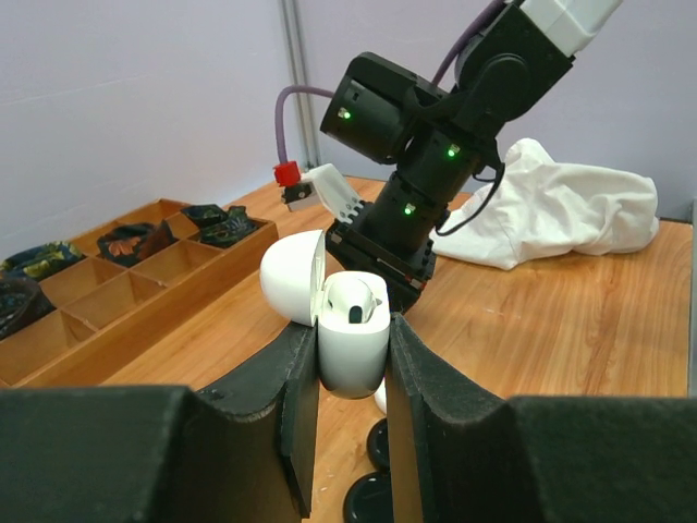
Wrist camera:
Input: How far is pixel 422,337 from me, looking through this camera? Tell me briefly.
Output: It's 17.0 inches away.
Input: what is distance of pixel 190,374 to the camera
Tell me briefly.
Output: The camera is 16.5 inches from pixel 190,374.
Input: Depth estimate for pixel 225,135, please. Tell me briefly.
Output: About 31.5 inches from the camera.
